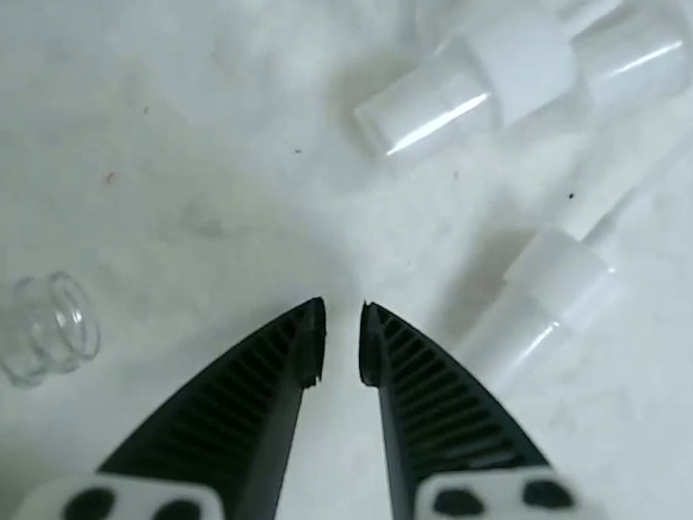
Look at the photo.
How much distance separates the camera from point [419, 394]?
roughly 10.1cm
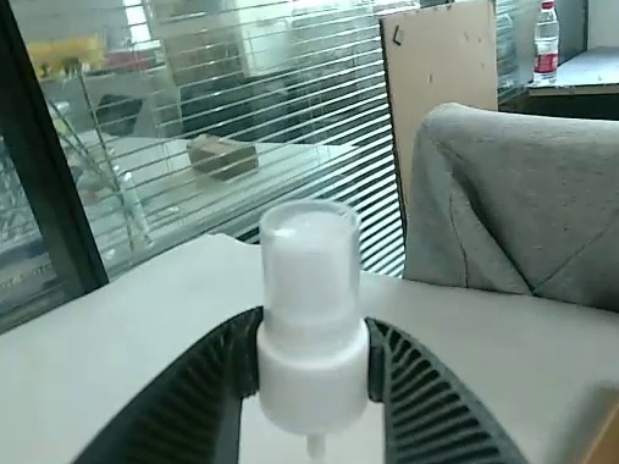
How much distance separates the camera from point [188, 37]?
roughly 78.9cm
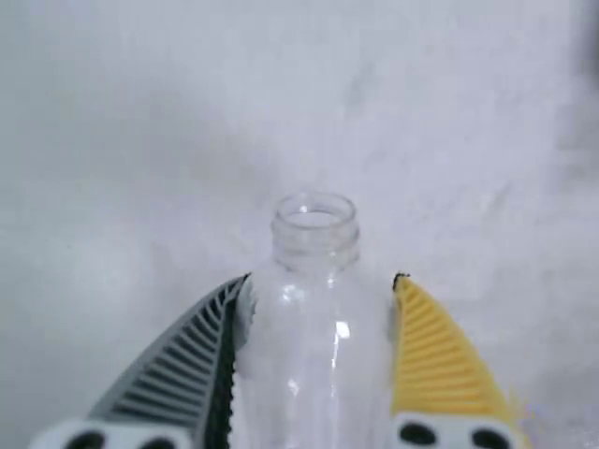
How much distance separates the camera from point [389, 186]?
roughly 17.4cm
